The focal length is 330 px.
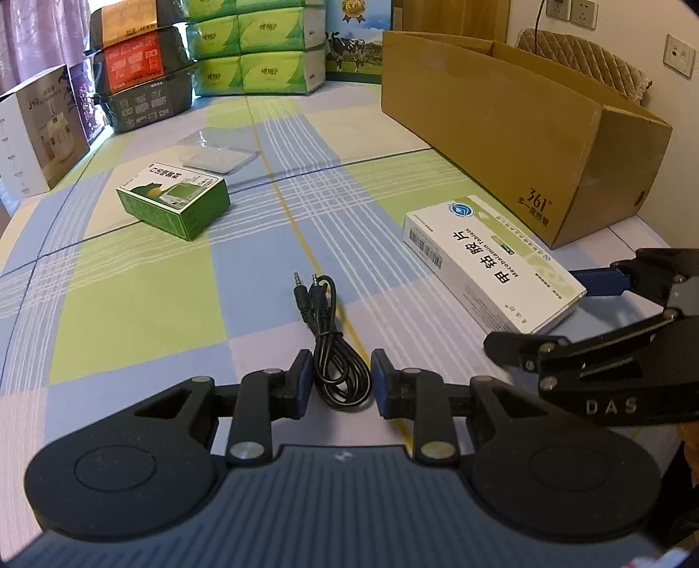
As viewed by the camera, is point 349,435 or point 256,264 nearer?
point 349,435

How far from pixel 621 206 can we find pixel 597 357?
0.250 metres

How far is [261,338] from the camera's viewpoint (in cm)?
18.3

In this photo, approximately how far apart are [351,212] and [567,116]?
0.191m

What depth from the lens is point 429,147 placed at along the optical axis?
36.0 cm

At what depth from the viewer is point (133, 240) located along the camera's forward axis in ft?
0.823

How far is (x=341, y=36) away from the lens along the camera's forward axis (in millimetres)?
500

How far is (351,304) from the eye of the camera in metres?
0.200

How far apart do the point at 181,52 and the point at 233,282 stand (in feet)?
1.616

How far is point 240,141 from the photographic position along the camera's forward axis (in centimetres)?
37.6

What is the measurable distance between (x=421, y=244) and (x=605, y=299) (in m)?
0.159

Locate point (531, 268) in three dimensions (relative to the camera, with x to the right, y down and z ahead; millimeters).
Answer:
(119, -6, 184)

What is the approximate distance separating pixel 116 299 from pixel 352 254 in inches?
7.21

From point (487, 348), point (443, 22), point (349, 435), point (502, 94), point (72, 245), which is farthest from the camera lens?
point (443, 22)

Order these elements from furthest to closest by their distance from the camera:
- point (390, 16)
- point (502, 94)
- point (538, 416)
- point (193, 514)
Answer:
point (390, 16)
point (502, 94)
point (538, 416)
point (193, 514)

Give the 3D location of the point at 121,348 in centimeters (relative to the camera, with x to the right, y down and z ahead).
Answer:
(-14.6, 4.6, 17.5)

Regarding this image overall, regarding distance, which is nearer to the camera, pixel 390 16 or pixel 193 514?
pixel 193 514

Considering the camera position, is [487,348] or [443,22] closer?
[487,348]

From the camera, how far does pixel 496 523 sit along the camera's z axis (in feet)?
0.126

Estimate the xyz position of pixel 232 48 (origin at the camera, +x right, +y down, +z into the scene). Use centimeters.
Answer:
(-20.2, -41.5, 46.0)

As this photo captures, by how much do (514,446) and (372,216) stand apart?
8.91 inches

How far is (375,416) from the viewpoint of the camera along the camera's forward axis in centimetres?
15.0

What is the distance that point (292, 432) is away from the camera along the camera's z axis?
14.6 cm
